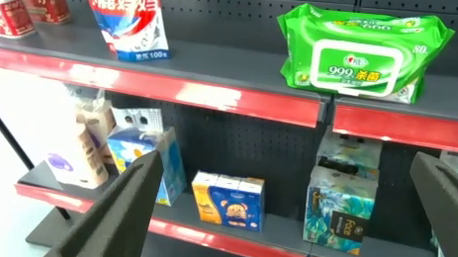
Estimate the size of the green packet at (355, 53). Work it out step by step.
True size ≈ 18.8 cm
Edges: (288, 47), (431, 60)
Size in the image = √((431 − 288)² + (60 − 47)²) = 144 px
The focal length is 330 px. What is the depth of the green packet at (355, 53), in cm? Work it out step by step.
Distance from the camera = focal length × true size ÷ size in the image = 330 × 18.8 ÷ 144 = 43.1 cm
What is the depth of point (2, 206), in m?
1.39
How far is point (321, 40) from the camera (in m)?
0.43
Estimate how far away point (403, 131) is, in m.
0.46
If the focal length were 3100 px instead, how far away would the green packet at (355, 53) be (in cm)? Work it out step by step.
Distance from the camera = focal length × true size ÷ size in the image = 3100 × 18.8 ÷ 144 = 404.7 cm
